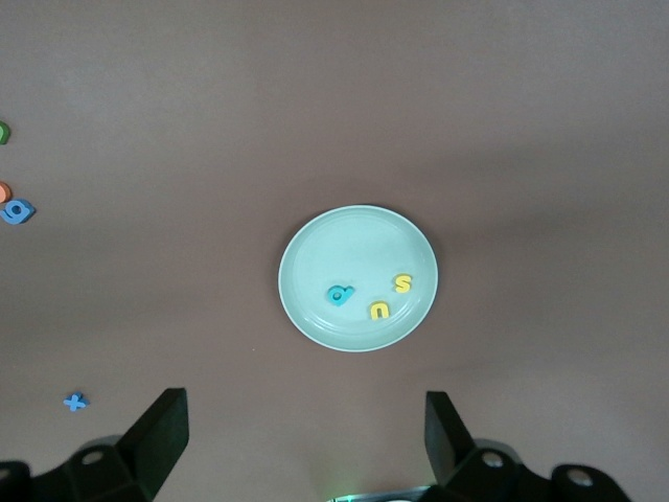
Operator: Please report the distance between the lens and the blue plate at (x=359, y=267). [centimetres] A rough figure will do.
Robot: 52 centimetres.
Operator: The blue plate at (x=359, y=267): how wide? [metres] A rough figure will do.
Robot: 0.20 metres.
